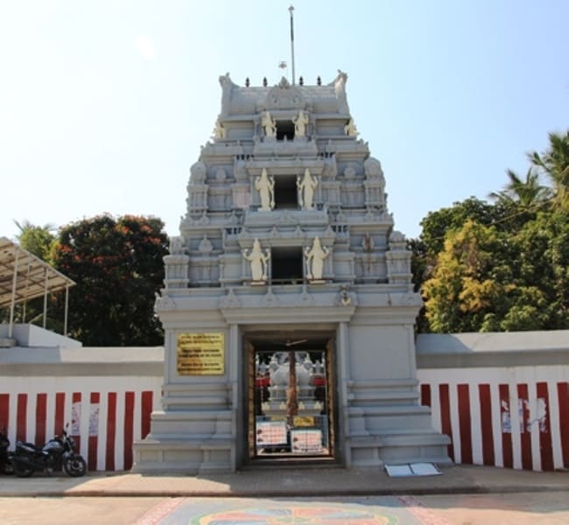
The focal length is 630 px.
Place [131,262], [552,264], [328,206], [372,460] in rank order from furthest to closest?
[131,262], [552,264], [328,206], [372,460]

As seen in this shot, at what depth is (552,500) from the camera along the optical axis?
424 inches

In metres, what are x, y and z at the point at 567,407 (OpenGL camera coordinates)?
(6.74, -3.45, -14.93)

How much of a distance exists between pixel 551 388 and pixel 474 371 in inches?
71.5

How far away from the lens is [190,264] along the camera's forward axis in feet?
53.6

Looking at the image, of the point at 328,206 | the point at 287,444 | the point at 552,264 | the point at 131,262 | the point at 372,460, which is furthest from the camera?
the point at 131,262

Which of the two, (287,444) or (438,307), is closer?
(287,444)

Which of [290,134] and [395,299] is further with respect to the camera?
[290,134]

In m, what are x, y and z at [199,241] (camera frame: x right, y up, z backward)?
(-2.28, 0.55, -16.77)

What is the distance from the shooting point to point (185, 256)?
16.2 m

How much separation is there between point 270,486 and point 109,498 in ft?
9.89

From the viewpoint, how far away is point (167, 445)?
46.5 ft

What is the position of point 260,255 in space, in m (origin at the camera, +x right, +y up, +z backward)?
(-0.61, 0.17, -15.88)

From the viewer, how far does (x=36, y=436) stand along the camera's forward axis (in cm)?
1565

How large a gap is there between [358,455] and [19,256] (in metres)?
11.5

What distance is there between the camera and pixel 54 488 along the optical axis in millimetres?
12336

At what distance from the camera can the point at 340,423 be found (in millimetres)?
14906

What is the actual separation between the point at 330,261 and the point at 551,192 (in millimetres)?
10947

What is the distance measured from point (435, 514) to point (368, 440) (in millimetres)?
4400

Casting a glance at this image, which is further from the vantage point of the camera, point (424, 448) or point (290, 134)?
point (290, 134)

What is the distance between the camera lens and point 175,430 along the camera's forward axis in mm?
14727

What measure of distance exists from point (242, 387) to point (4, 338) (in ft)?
22.9

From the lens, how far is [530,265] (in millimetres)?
26516
